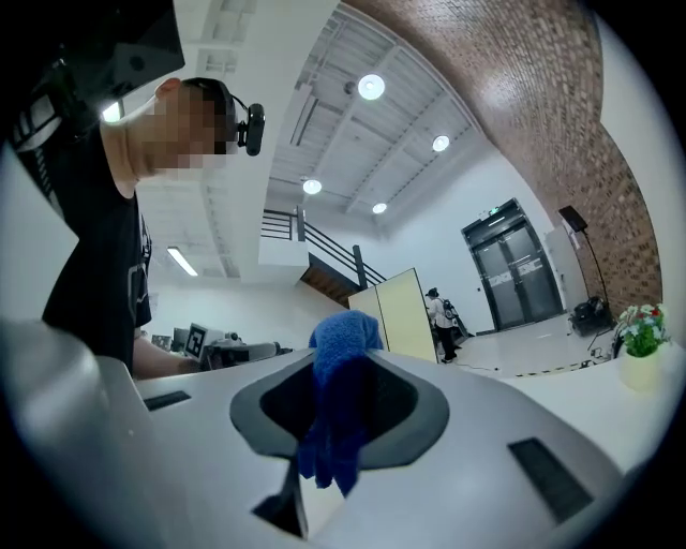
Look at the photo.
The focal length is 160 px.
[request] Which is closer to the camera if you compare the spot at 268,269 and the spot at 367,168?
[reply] The spot at 268,269 is nearer.
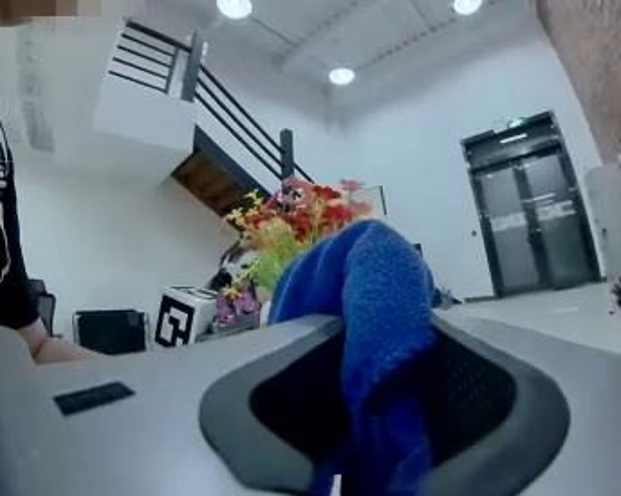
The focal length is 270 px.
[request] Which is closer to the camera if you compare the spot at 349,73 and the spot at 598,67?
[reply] The spot at 598,67 is nearer.
